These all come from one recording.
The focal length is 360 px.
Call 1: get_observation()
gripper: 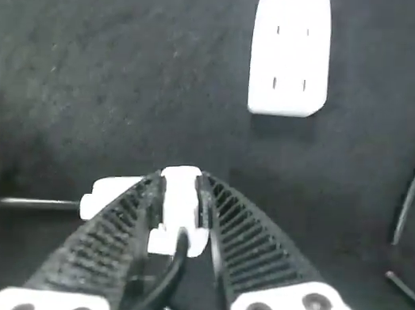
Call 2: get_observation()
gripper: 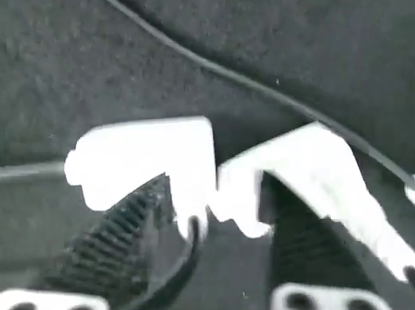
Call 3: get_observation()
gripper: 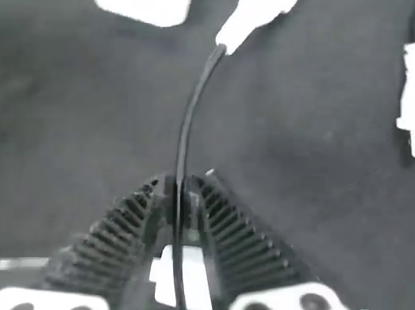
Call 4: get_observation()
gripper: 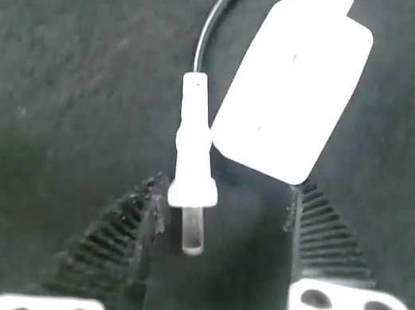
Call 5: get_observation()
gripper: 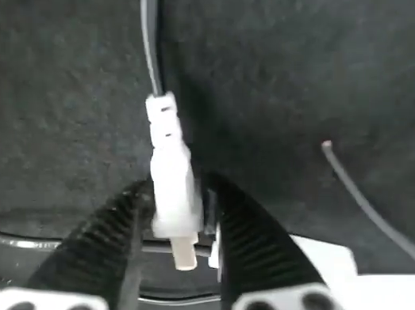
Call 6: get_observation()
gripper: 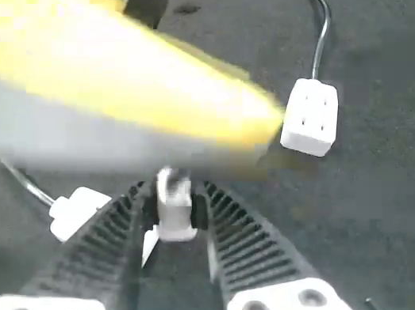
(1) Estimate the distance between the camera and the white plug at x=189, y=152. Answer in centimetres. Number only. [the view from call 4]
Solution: 10.8
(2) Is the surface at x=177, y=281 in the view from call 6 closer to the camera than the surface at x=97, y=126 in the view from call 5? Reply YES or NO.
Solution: NO
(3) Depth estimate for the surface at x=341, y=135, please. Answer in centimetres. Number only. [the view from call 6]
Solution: 24.5
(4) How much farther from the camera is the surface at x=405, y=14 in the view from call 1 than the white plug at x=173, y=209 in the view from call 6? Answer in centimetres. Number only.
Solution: 3.9
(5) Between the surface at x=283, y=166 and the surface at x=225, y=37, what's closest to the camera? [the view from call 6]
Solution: surface at x=283, y=166
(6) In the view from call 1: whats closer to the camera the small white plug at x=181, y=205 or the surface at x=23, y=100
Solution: small white plug at x=181, y=205
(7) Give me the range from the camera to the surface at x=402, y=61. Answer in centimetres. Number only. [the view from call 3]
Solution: 16.8
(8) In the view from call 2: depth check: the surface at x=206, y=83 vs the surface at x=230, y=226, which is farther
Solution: surface at x=230, y=226
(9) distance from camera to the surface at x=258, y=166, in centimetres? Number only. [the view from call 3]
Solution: 19.1
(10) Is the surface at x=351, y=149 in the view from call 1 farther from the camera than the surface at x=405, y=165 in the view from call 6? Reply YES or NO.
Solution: NO
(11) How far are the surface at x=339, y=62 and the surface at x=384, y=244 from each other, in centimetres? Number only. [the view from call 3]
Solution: 11.4
